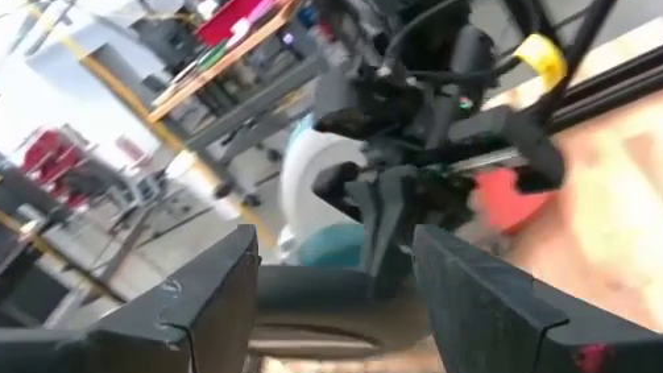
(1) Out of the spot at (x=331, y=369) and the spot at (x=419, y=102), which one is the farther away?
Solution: The spot at (x=331, y=369)
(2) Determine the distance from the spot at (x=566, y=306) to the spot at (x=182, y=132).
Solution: About 306.8 cm
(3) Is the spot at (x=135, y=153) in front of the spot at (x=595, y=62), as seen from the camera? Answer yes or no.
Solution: No
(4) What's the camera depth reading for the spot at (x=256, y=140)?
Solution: About 318.4 cm
